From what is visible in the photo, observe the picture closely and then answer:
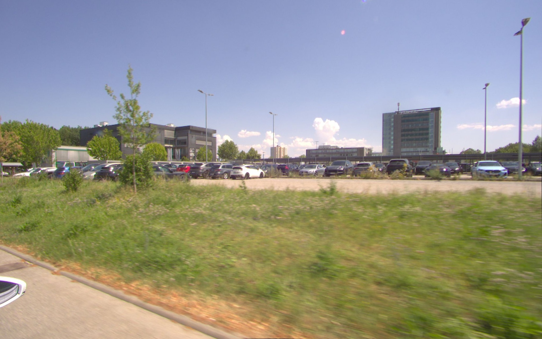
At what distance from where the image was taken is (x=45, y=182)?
59.4 ft

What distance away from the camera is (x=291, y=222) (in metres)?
6.54

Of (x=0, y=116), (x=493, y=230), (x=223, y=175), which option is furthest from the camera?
(x=223, y=175)

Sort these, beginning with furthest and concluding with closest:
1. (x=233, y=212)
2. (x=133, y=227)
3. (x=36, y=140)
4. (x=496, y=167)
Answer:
(x=36, y=140) → (x=496, y=167) → (x=233, y=212) → (x=133, y=227)

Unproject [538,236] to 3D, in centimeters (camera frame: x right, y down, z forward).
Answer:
(402, 88, 417)

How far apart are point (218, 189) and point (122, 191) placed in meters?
3.42

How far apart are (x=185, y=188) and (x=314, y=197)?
4753 millimetres

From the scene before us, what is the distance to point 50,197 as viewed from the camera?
12.4 m

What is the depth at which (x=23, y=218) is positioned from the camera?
8249 millimetres

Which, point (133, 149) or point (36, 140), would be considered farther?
point (36, 140)

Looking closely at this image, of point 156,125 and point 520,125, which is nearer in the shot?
point 156,125

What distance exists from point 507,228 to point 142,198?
9.94 metres

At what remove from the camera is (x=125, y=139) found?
32.2ft

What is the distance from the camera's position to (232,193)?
10.3 meters

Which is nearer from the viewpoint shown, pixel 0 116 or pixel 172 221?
pixel 172 221

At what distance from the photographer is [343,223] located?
620 centimetres

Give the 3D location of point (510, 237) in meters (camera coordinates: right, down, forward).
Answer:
(3.90, 0.97, 4.51)

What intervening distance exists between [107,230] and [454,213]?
25.8ft

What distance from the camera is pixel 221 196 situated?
9.78 metres

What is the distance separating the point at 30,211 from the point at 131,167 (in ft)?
11.3

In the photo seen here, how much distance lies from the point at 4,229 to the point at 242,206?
241 inches

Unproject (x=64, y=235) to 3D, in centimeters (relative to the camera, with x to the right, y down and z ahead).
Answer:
(-428, 120, 575)

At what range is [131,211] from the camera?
8.42 m
